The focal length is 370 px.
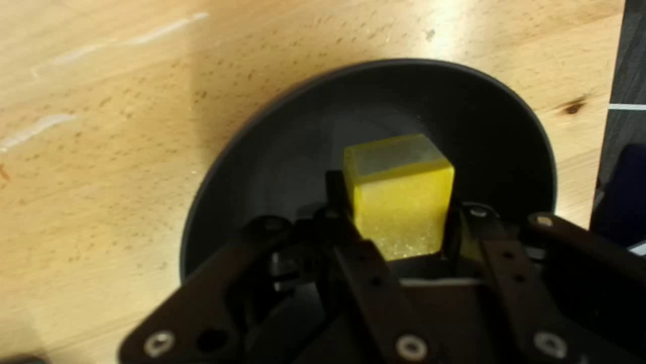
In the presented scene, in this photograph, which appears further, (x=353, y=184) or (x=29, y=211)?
(x=29, y=211)

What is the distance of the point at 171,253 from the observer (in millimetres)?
211

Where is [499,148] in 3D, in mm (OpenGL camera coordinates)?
(81, 16, -172)

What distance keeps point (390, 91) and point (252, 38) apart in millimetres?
70

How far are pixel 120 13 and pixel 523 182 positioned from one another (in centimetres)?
19.1

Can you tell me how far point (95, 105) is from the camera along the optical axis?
16.7 cm

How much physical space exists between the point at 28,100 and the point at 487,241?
0.190 metres

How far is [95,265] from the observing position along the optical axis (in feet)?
0.665

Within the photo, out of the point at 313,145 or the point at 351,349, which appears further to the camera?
the point at 313,145

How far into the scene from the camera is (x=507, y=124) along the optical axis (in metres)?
0.159

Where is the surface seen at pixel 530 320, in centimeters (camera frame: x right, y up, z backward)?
(4.0, -2.6, -7.2)

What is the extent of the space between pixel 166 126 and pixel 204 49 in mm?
41

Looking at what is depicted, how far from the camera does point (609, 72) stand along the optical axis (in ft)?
0.744

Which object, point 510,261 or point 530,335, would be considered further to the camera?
point 510,261

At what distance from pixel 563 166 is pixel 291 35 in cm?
20.5

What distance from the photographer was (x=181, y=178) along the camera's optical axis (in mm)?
193

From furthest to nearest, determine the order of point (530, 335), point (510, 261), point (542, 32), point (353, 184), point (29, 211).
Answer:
1. point (542, 32)
2. point (29, 211)
3. point (353, 184)
4. point (510, 261)
5. point (530, 335)

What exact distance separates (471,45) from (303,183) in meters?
0.116

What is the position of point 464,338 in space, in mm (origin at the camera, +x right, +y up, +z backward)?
(29, -32, -78)

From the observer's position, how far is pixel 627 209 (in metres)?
1.414

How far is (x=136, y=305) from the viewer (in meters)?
0.221

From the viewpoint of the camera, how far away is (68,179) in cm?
17.9

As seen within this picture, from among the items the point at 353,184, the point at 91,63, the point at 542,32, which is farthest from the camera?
the point at 542,32
